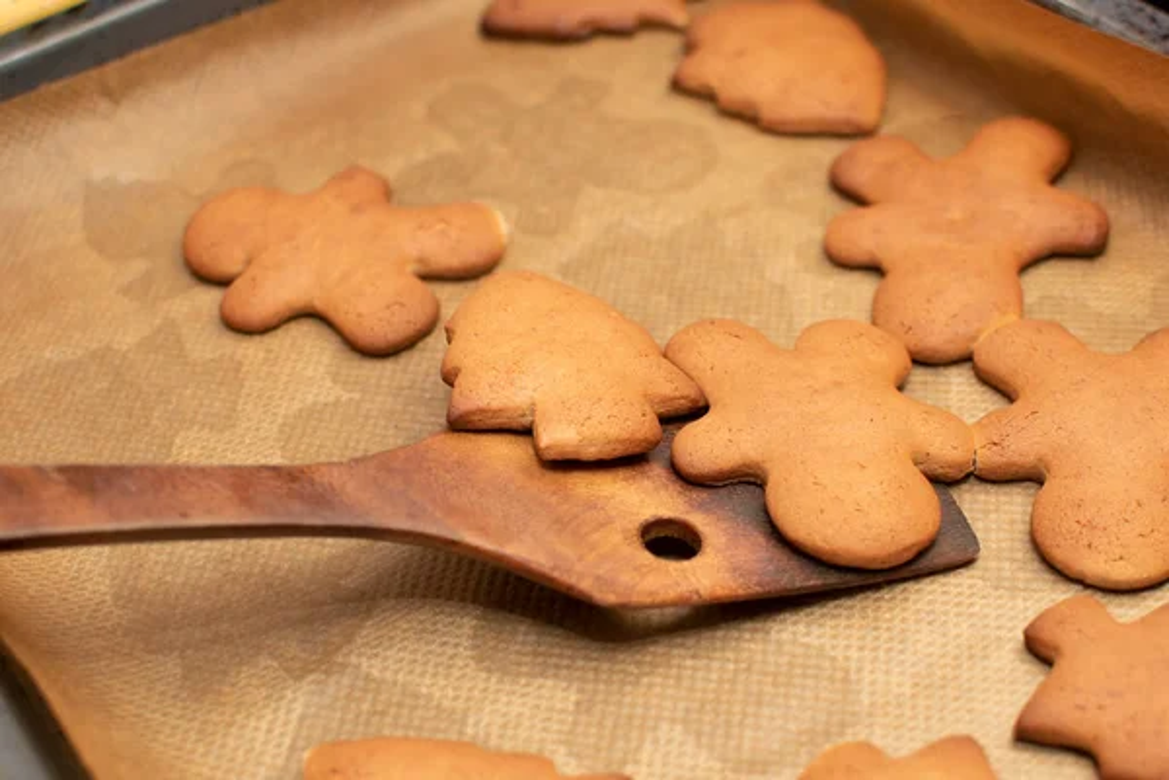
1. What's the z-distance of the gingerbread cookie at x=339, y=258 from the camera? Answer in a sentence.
The range from the camera to the gingerbread cookie at x=339, y=258 is 21.0 inches.
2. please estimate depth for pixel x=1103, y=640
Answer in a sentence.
The camera sees pixel x=1103, y=640 at a depth of 17.4 inches.
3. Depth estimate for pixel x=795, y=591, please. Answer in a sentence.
Seen from the camera, pixel x=795, y=591 lies at a depth of 18.0 inches.
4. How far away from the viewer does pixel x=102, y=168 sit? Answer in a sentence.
The range from the camera to pixel x=102, y=168 is 22.4 inches.
